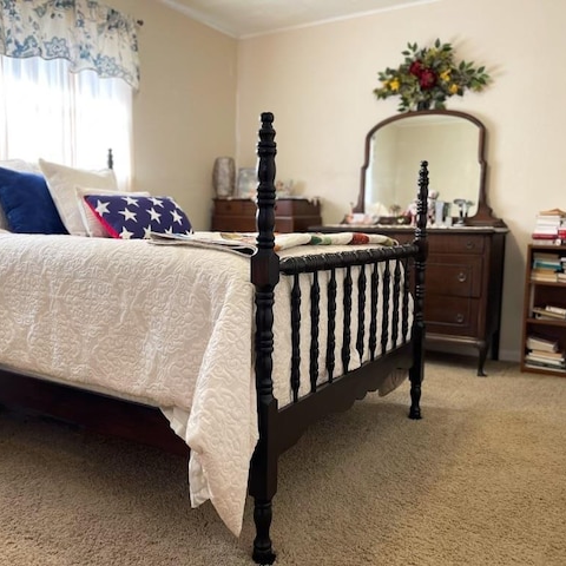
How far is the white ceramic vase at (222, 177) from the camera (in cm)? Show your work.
Edges: (224, 156), (224, 198)
True span ≈ 32.1 cm
Apparent span = 198 - 156 = 42 px
Focal length ≈ 570 px
Distance = focal length * true span / apparent span = 570 * 32.1 / 42 = 435.6 cm
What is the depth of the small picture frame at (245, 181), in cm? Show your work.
Edges: (247, 167), (247, 198)
True span ≈ 24.0 cm
Apparent span = 198 - 167 = 31 px
Distance = focal length * true span / apparent span = 570 * 24.0 / 31 = 441.3 cm
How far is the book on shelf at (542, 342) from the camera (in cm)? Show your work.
Edges: (526, 341), (559, 346)
True span ≈ 19.3 cm
Apparent span = sqrt((559 - 526)^2 + (346 - 341)^2) = 33 px
Distance = focal length * true span / apparent span = 570 * 19.3 / 33 = 333.4 cm
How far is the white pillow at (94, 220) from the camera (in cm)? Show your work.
Edges: (76, 193), (149, 193)
True span ≈ 30.7 cm
Apparent span = 149 - 76 = 73 px
Distance = focal length * true span / apparent span = 570 * 30.7 / 73 = 239.7 cm
